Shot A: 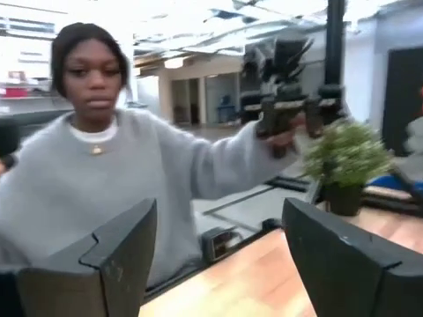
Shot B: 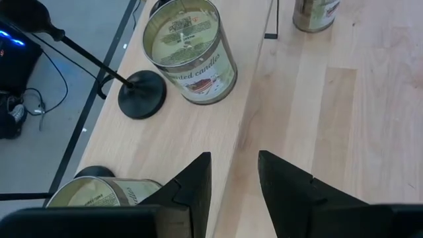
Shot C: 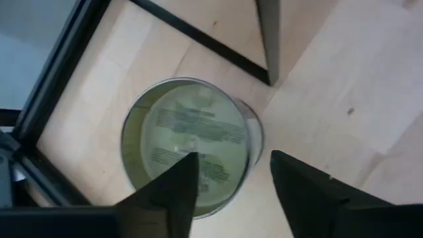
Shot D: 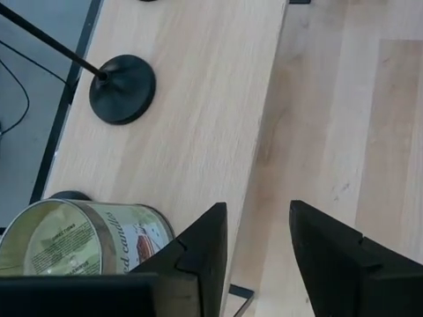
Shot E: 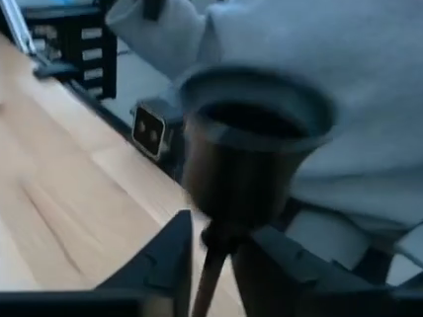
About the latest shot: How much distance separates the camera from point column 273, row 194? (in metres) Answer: 0.068 m
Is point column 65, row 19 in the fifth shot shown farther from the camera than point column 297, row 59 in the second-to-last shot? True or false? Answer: true
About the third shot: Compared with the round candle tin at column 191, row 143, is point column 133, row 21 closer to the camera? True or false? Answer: false
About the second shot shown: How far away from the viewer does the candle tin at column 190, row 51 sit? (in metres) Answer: 0.202 m
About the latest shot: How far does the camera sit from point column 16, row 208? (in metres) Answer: 0.236 m
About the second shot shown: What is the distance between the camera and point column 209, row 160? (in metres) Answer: 0.094 m
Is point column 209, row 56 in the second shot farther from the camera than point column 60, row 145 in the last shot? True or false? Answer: false
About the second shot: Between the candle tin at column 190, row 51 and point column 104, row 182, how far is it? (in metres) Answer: 0.136 m
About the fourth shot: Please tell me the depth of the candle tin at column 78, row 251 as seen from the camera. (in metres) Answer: 0.181 m
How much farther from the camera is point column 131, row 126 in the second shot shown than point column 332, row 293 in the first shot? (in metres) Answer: 0.198 m
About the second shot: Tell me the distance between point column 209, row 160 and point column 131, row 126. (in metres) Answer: 0.209 m
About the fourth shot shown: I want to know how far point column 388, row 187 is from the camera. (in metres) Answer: 0.315 m
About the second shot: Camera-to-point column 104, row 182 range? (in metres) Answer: 0.170 m
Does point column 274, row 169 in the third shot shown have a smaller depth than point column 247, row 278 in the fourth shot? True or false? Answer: true
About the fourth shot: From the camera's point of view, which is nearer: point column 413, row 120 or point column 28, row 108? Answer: point column 413, row 120
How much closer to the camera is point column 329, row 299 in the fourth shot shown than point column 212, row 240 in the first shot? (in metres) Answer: 0.434 m
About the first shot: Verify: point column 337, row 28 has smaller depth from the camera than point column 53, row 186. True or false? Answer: false
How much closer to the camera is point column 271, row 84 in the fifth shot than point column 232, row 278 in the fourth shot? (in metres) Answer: 0.280 m
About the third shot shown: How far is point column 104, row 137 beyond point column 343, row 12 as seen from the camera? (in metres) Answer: 0.067 m
